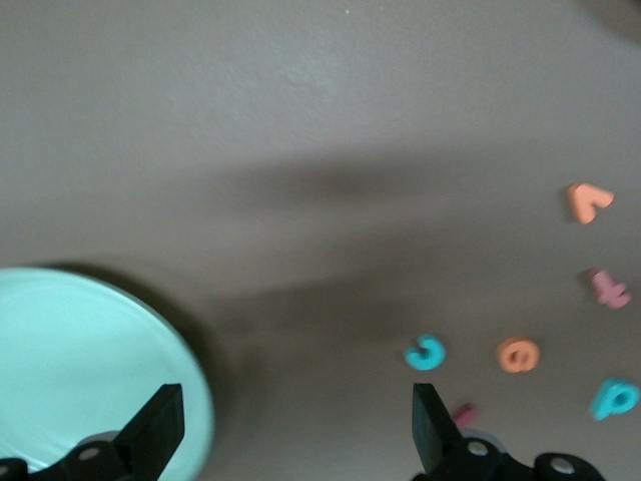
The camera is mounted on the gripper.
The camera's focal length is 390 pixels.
Input: I want the one farther from the camera, the spot at pixel (x=526, y=331) or the spot at pixel (x=441, y=131).
Output: The spot at pixel (x=526, y=331)
Input: Which one's further back, the spot at pixel (x=513, y=451) or the spot at pixel (x=609, y=210)?
Output: The spot at pixel (x=513, y=451)
Input: What distance separates the spot at pixel (x=251, y=71) from the camera?
Output: 22.4 cm
Input: which is deeper the spot at pixel (x=423, y=343) or the spot at pixel (x=368, y=56)
Output: The spot at pixel (x=423, y=343)
